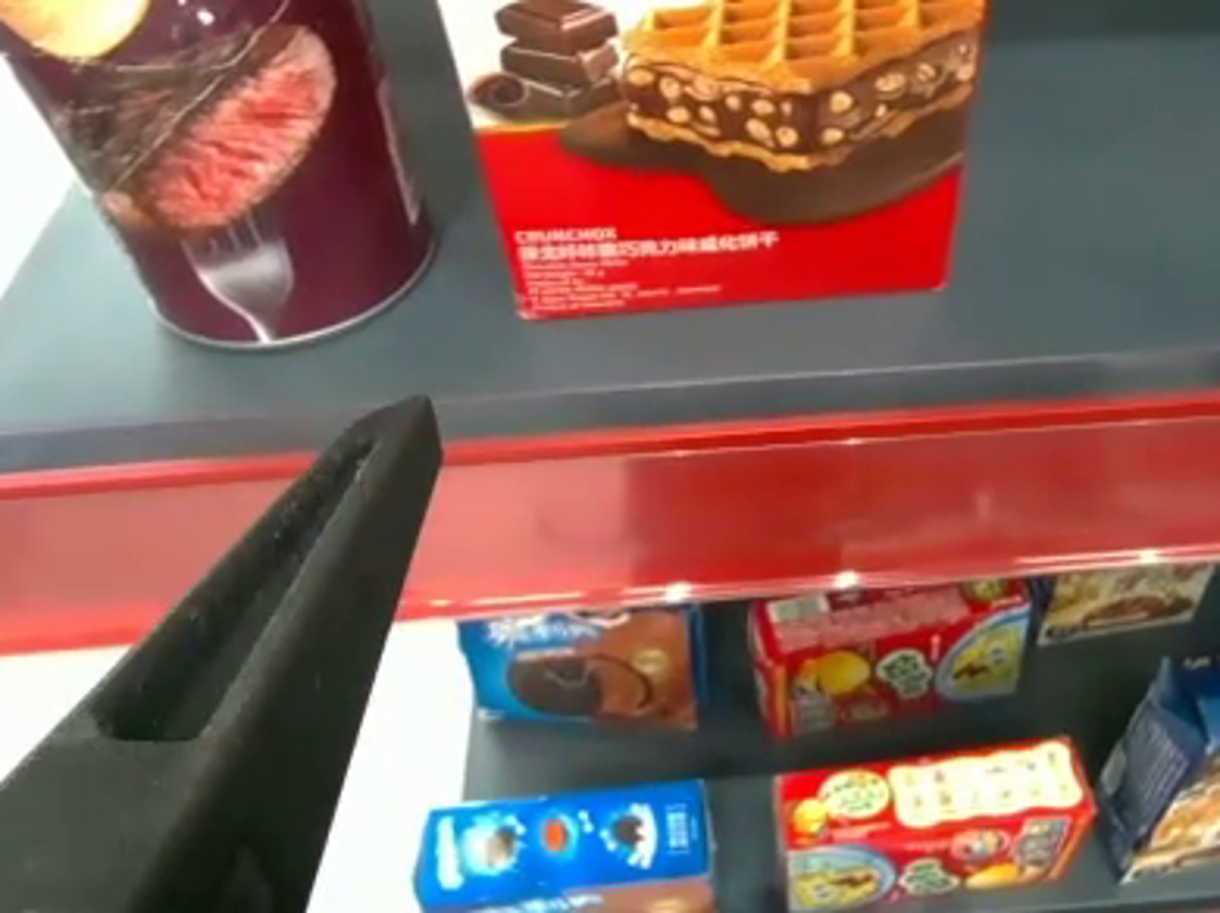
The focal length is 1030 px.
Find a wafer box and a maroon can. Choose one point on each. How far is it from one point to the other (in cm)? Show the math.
Wafer box: pixel (714, 70), depth ≈ 18.4 cm
Maroon can: pixel (179, 32), depth ≈ 17.5 cm
Gap across the image ≈ 9.3 cm
Depth gap = 18.4 - 17.5 = 0.9 cm
Straight-line distance = √(gap across the image² + depth gap²) = √(9.3² + 0.9²) = 9.3 cm
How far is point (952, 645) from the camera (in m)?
0.545
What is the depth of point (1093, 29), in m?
0.303
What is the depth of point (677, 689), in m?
0.563
